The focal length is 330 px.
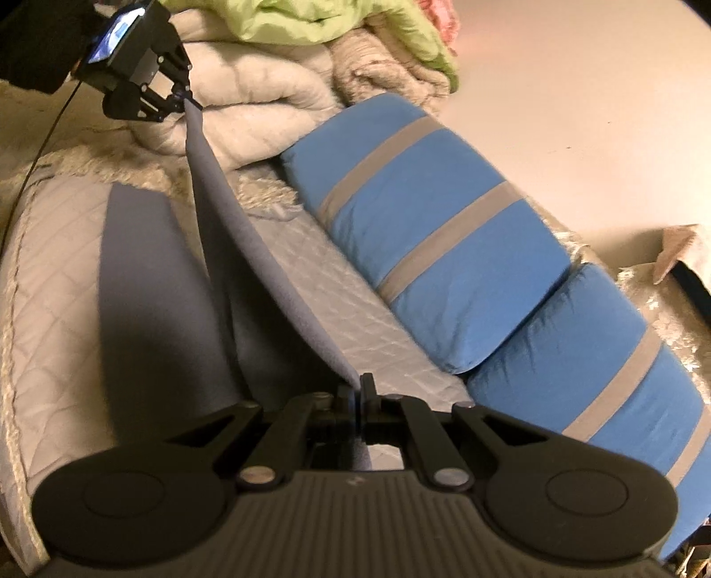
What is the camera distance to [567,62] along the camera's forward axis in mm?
657

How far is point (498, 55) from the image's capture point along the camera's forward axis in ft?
2.618

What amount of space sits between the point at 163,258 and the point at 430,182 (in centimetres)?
45.4

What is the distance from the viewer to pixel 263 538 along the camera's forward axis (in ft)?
0.127

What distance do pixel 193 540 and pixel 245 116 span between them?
66.4 cm

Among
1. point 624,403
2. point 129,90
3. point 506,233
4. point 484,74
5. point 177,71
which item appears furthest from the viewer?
point 484,74

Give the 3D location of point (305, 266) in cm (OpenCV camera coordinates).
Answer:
(-7.7, -5.2, 52.9)

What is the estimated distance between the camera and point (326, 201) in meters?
0.629

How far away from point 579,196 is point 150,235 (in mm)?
936

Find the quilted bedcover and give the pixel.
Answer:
(58, 275)

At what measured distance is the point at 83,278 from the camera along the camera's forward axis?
22.6cm

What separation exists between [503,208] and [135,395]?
0.581 m

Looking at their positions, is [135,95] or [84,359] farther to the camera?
[135,95]

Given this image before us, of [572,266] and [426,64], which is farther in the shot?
[426,64]

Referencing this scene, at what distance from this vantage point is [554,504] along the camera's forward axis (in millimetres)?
41

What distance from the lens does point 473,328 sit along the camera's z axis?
499mm

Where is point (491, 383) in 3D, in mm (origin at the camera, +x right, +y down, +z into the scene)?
(219, 135, 480)

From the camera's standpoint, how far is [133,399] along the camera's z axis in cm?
18.9

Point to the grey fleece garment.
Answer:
(249, 249)
